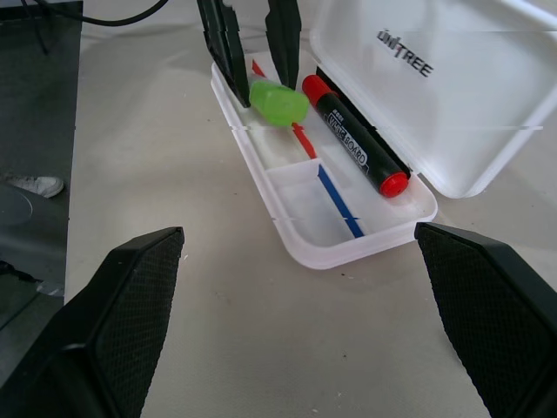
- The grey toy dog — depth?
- I can't tell, because I don't see any grey toy dog.
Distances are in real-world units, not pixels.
- Work out how far point x=422, y=156 is from point x=356, y=320.
- 11.8 cm
- Give the pixel coordinates of a red marker.
- x=356, y=146
